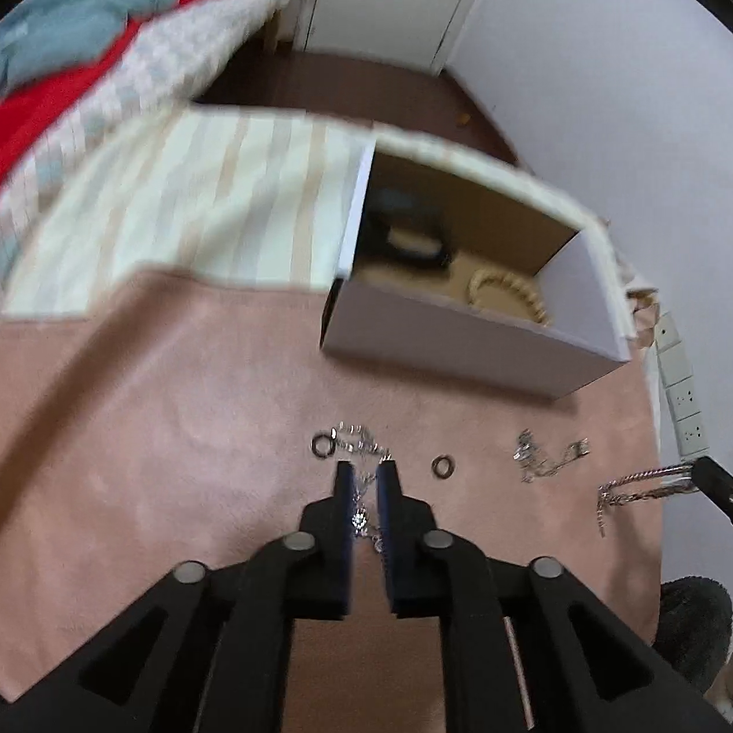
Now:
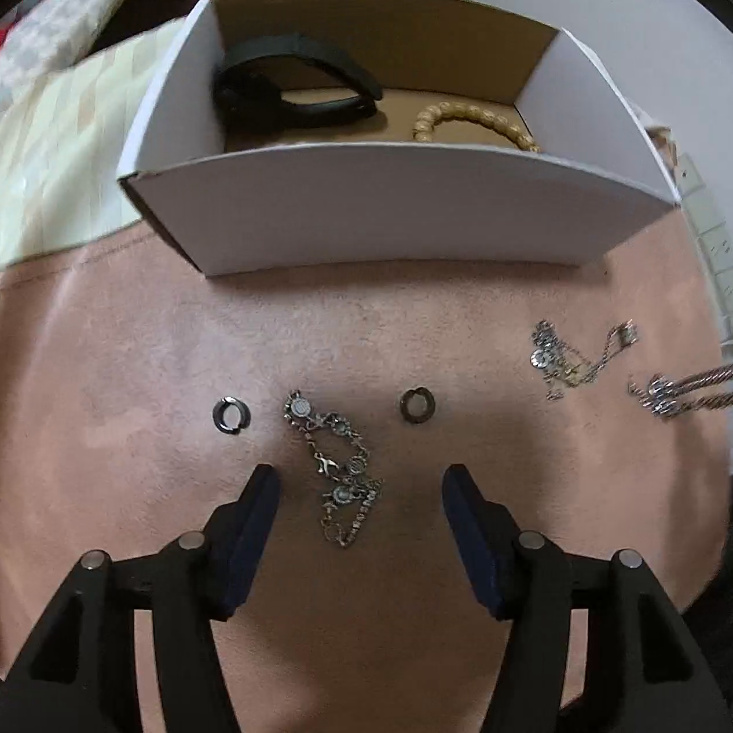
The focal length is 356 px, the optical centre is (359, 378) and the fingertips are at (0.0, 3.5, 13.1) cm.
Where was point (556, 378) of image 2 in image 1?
[528, 468]
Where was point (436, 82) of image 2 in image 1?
[489, 250]
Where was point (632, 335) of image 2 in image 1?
[585, 449]
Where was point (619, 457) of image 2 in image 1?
[569, 529]
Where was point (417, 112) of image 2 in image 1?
[473, 271]
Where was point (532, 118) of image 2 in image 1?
[544, 289]
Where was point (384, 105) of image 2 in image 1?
[454, 262]
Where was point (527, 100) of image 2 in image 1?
[544, 274]
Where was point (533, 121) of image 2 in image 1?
[545, 291]
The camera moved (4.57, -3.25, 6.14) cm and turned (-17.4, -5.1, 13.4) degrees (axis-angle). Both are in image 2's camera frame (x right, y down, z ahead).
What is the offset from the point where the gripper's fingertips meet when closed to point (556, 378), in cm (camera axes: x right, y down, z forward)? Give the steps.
Same point in image 1: (528, 468)
Lens distortion: too large to triangulate
Depth: about 13.8 cm
Right of the camera: about 8.6 cm
Down from the camera: about 0.0 cm
Offset = (right, down, depth) - fingertips = (8.6, 0.0, 13.8) - (0.0, 3.5, 13.1) = (8.6, -3.5, 0.7) cm
Is that point where the fingertips would close? no
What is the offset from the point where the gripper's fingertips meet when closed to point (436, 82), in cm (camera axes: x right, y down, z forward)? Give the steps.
Same point in image 1: (489, 250)
Lens distortion: too large to triangulate
Depth: about 14.2 cm
Right of the camera: about 4.3 cm
Down from the camera: about -16.3 cm
Offset = (right, down, depth) - fingertips = (4.3, -16.3, 14.2) - (0.0, 3.5, 13.1) = (4.3, -19.8, 1.1) cm
Is that point where the fingertips would close? no
